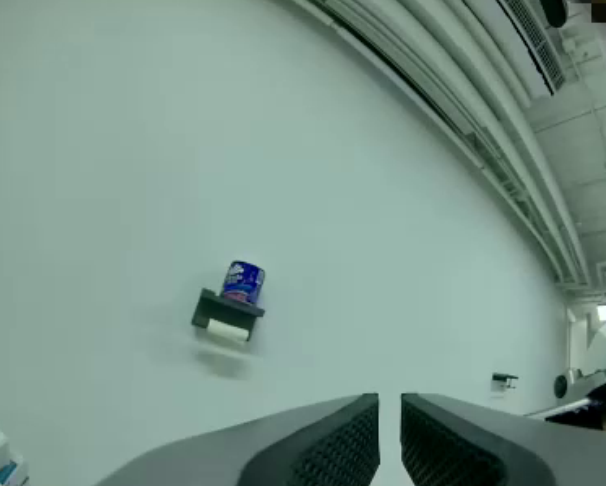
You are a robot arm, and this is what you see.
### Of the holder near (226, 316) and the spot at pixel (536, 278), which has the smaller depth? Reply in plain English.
In the comparison between the holder near (226, 316) and the spot at pixel (536, 278), the closer to the camera is the holder near (226, 316).

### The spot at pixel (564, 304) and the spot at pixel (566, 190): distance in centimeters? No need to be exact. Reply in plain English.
Straight-line distance, the spot at pixel (564, 304) to the spot at pixel (566, 190): 255 cm.

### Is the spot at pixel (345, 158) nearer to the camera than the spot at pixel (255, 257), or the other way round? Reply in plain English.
Between the spot at pixel (255, 257) and the spot at pixel (345, 158), the one more in the foreground is the spot at pixel (255, 257).

